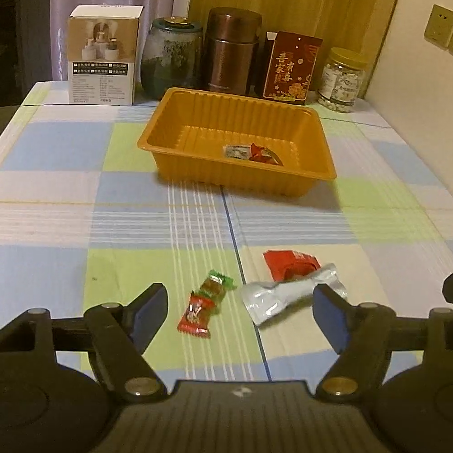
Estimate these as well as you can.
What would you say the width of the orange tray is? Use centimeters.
Maybe 27.7 cm.
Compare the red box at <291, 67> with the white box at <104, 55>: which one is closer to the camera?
The nearer one is the white box.
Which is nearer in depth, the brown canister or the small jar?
The brown canister is nearer.
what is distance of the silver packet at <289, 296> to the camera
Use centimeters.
About 34.4 cm.
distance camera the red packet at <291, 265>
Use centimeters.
Roughly 37.4 cm.
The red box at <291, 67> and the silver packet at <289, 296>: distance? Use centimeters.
Roughly 52.7 cm in a straight line.
